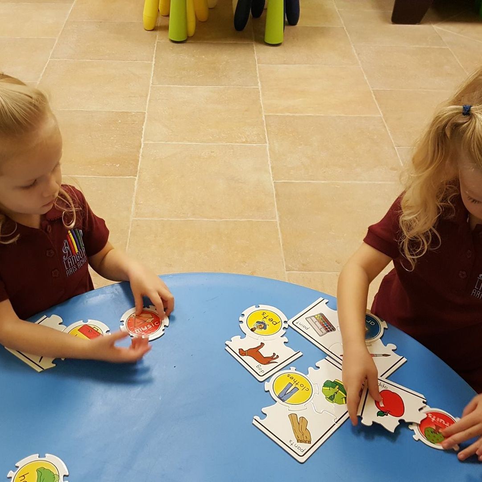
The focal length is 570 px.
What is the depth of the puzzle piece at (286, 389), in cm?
96.8
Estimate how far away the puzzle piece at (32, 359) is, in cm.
98.8
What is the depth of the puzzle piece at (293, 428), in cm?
91.4
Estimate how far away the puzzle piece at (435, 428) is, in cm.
91.9
